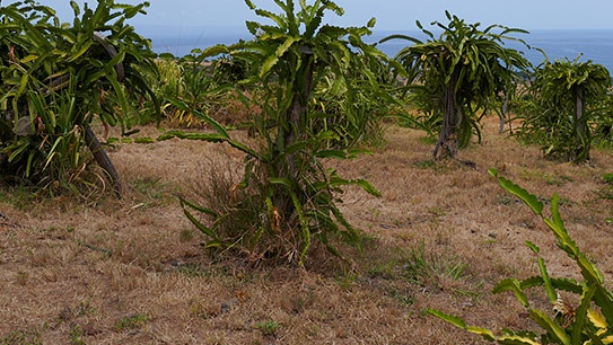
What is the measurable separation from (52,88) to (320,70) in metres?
2.90

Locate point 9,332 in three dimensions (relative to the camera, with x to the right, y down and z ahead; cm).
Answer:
(-164, 89, 424)

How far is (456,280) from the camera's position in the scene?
4987 millimetres

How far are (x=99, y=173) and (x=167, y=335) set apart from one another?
3158 millimetres

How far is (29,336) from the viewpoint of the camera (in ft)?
13.7

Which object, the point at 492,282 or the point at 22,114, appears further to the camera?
the point at 22,114

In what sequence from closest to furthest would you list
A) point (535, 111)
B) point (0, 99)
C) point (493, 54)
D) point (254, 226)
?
1. point (254, 226)
2. point (0, 99)
3. point (493, 54)
4. point (535, 111)

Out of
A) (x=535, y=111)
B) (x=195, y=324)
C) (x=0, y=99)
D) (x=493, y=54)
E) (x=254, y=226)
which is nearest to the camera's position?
(x=195, y=324)

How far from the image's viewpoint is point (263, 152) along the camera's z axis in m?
5.11

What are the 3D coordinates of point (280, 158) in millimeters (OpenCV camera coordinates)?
(-174, -99, 5028)

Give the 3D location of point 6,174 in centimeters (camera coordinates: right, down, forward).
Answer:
(-283, 1, 719)

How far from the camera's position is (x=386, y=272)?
5.16 m

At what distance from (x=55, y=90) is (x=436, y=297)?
159 inches

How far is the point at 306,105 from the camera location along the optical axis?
5.05 m

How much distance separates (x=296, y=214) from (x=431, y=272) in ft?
3.53

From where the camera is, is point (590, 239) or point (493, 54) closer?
point (590, 239)

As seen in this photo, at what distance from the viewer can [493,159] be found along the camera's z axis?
9.94 meters

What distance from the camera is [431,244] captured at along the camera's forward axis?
586 cm

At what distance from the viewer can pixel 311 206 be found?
5.14 m

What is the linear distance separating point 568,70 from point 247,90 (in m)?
5.92

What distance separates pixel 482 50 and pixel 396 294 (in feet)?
17.1

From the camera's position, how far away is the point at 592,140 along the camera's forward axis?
992 centimetres

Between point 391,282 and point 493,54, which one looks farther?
point 493,54
